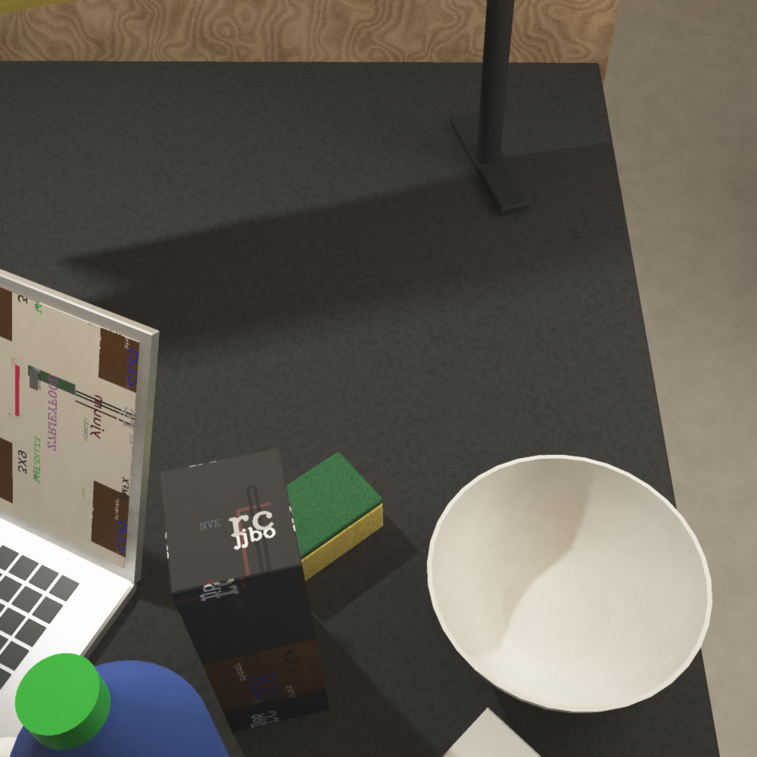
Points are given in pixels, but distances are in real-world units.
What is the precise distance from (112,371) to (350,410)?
237 millimetres

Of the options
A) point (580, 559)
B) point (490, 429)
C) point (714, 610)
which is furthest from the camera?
point (714, 610)

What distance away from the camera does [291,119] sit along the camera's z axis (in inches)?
41.72

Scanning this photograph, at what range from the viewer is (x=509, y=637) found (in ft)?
2.194

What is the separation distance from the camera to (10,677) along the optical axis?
0.651 metres

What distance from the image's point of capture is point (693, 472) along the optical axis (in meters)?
1.763

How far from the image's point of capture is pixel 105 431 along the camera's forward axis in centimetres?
64.8

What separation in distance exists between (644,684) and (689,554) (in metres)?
0.095

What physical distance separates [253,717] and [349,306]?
0.391 m

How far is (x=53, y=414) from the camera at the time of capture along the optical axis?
0.664 metres

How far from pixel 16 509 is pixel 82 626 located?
0.361ft

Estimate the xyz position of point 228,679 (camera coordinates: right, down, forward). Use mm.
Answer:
(-90, 181, 567)

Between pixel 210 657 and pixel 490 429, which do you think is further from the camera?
pixel 490 429

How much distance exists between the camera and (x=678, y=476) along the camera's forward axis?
175.9 centimetres

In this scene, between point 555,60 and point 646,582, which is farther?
point 555,60

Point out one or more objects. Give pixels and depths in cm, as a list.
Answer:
- sponge (331, 512): 69.5 cm
- box (243, 587): 48.4 cm

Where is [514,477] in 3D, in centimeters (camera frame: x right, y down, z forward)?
(10.0, 7.3, 69.3)

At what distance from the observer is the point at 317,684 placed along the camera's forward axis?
23.82 inches
